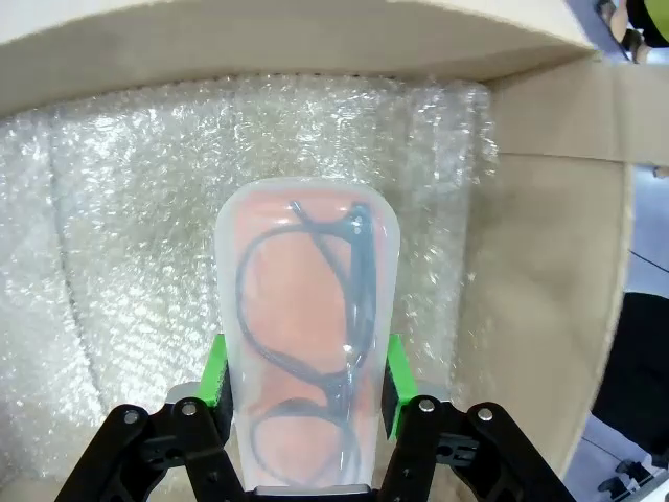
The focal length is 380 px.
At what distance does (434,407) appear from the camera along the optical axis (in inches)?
3.91

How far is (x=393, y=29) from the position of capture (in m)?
0.10

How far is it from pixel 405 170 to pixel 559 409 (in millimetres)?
126

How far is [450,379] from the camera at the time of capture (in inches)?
7.35

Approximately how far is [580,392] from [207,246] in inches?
6.89

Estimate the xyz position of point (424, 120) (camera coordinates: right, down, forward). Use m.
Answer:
(0.040, -0.061, 0.158)

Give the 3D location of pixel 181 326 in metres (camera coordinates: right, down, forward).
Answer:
(-0.077, 0.034, 0.176)

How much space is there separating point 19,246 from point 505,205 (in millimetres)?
244

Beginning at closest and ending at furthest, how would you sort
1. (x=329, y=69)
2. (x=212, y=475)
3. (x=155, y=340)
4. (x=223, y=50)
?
(x=212, y=475) < (x=223, y=50) < (x=329, y=69) < (x=155, y=340)

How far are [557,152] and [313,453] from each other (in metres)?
0.15

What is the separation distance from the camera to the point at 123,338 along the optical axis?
0.17m

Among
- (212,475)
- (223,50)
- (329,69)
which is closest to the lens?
(212,475)

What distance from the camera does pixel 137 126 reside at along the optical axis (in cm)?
14.7

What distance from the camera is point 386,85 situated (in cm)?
15.4

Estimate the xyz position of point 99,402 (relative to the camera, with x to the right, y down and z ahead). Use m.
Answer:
(-0.137, 0.084, 0.179)

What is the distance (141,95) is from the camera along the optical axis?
13.9cm

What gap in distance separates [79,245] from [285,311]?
0.12 m

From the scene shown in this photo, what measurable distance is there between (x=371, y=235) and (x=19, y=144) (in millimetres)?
174

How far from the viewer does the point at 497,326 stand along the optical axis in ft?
0.55

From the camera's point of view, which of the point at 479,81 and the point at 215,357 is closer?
the point at 215,357

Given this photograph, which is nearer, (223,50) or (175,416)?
(175,416)

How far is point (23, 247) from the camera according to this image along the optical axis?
15.1 centimetres

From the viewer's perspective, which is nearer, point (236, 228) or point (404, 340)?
point (236, 228)
